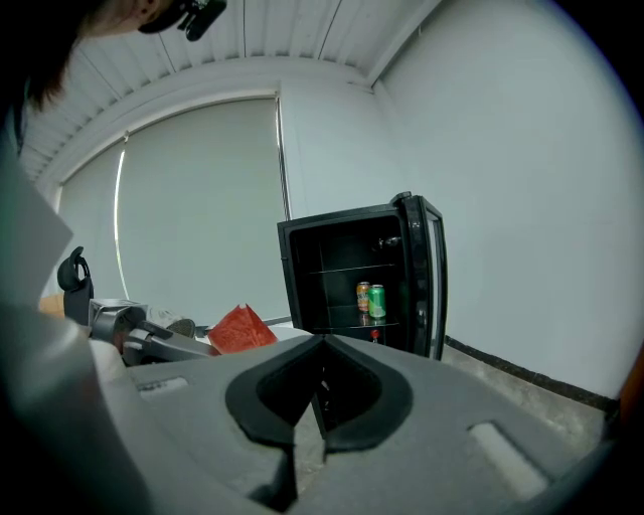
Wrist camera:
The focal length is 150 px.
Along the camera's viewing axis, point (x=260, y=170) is 1041 millimetres out.
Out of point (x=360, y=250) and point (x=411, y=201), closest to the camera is point (x=411, y=201).
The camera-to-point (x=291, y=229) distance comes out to 430 millimetres.
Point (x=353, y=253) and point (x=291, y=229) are 368 millimetres apart.
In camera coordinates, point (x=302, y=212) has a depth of 963 millimetres.
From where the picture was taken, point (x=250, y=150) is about 1006 millimetres away.
